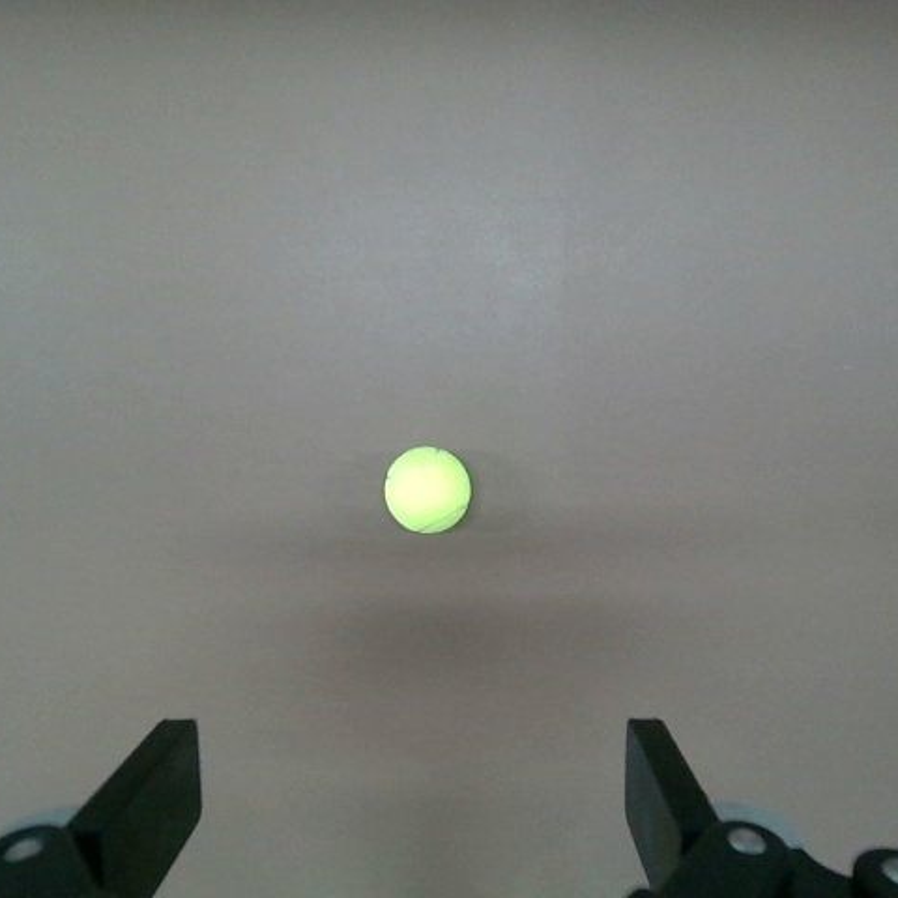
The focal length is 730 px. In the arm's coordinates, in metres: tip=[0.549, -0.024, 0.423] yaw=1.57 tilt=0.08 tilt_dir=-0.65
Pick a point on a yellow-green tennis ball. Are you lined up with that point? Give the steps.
Yellow-green tennis ball: at (427, 485)
Spot straight below the gripper: (473, 456)
Offset right in the picture ≈ -0.032 m
Offset up in the picture ≈ -0.015 m
Picture right, in the arm's axes = (cos(yaw), sin(yaw)) = (cos(1.57), sin(1.57)) = (0.001, 1.000)
Picture up, in the arm's axes = (-sin(yaw), cos(yaw)) = (-1.000, 0.001)
Move = offset right · picture right + offset up · picture up = -0.032 · (0.001, 1.000) + (-0.015) · (-1.000, 0.001) = (0.015, -0.032) m
Target = tip + move = (0.549, -0.024) + (0.015, -0.032) = (0.564, -0.056) m
Distance to move = √(0.015² + (-0.032)²) = 0.035 m
Lined up (within 0.02 m)? 0.035 ≥ 0.02, so no
